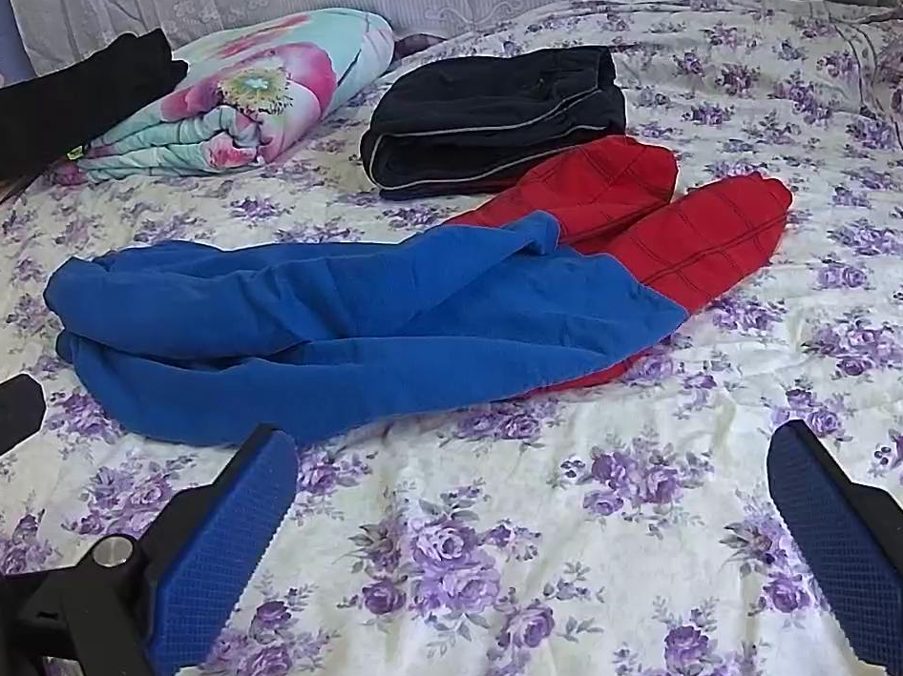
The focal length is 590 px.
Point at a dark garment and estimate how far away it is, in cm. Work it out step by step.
Location: (459, 126)
Endpoints: (363, 135), (624, 110)
Size in the image = sqrt((624 - 363)^2 + (135 - 110)^2) = 262 px
True size ≈ 24.6 cm
Distance = focal length * true size / size in the image = 590 * 24.6 / 262 = 55.4 cm
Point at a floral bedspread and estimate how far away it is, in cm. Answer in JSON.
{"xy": [570, 586], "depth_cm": 20.3}
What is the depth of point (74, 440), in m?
0.250
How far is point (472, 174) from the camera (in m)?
0.532
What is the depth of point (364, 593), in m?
0.201
